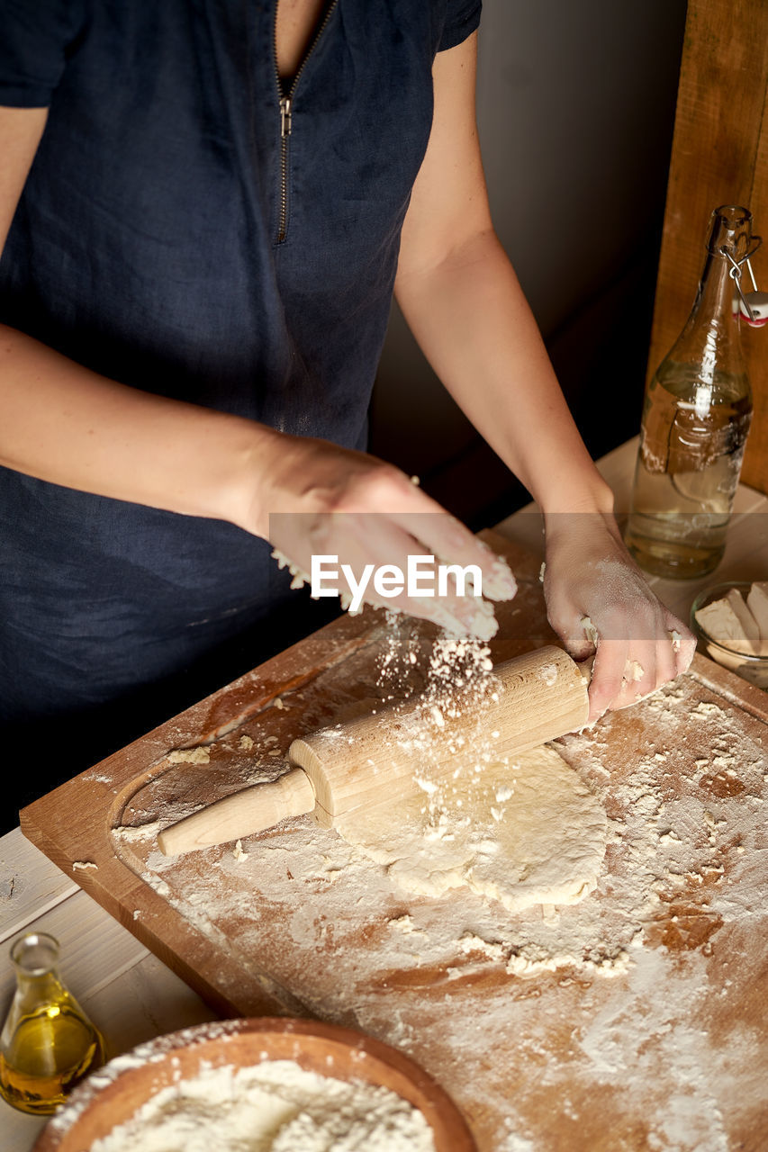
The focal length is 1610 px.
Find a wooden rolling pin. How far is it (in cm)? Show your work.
Position in the image: (397, 750)
Edge pixels: (158, 843), (583, 678)
Span in pixels = sqrt((583 - 158)^2 + (843 - 678)^2) = 456 px
Real span: about 27.6 cm
Depth = focal length * real span / span in pixels = 1610 * 27.6 / 456 = 97.4 cm
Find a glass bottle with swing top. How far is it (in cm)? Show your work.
Position in the image: (698, 418)
Edge pixels: (666, 574), (736, 208)
Span in pixels = sqrt((736 - 666)^2 + (574 - 208)^2) = 373 px
Real span: about 27.4 cm
Depth = focal length * real span / span in pixels = 1610 * 27.4 / 373 = 118.3 cm
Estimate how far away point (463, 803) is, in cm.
99.2
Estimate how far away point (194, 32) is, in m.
0.924
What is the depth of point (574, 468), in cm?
109.3
